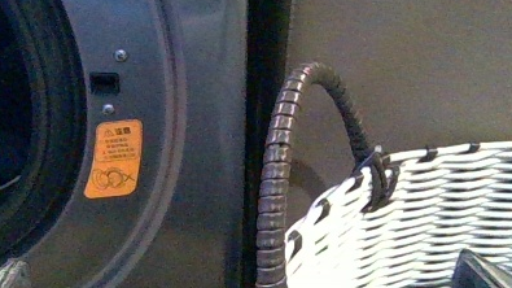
Fingertips to the dark handle near (283, 158), what's the distance?
=> Around 11.1 cm.
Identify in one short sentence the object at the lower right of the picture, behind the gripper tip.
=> It is a white woven basket with dark trim.
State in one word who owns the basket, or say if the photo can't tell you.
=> Unknown
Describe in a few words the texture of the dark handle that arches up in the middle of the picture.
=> Tightly wrapped, ridged bands
Is the tool tip left of the white-and-dark woven basket near (446, 248)?
=> Yes.
